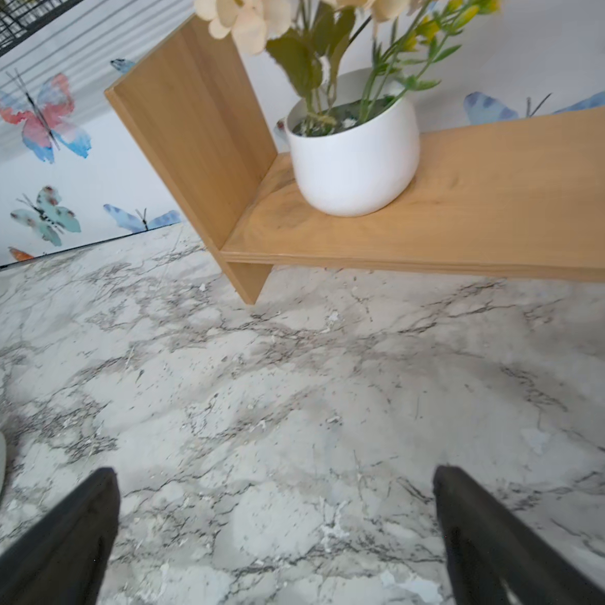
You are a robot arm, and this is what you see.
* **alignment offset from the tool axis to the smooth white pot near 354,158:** Right: 0.058 metres, up: 0.059 metres
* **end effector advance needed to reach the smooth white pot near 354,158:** 0.189 metres
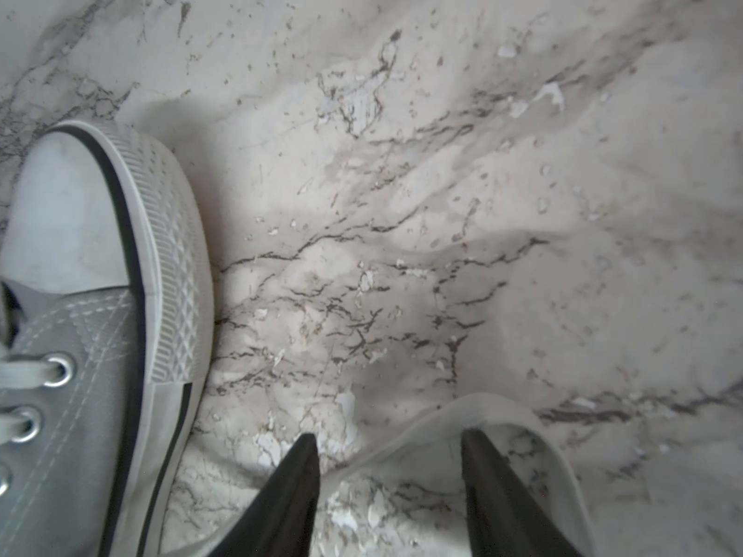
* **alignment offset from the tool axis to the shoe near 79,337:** Left: 0.094 metres, up: 0.030 metres
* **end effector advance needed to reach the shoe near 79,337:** 0.014 metres
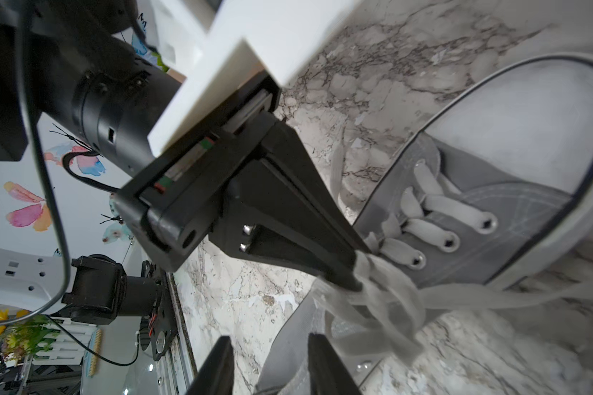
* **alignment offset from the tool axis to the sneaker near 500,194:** Right: 0.104 metres, up: 0.047 metres
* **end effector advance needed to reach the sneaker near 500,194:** 0.038 metres
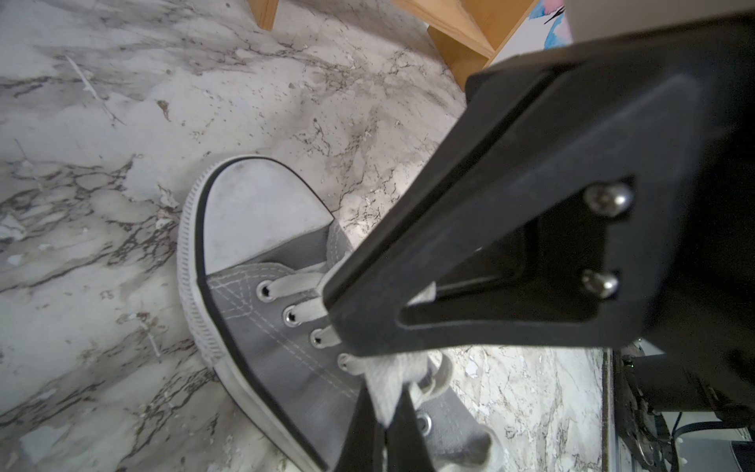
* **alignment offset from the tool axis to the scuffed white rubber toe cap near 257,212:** Left: 0.059 metres, up: 0.042 metres
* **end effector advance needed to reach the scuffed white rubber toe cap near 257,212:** 0.056 metres
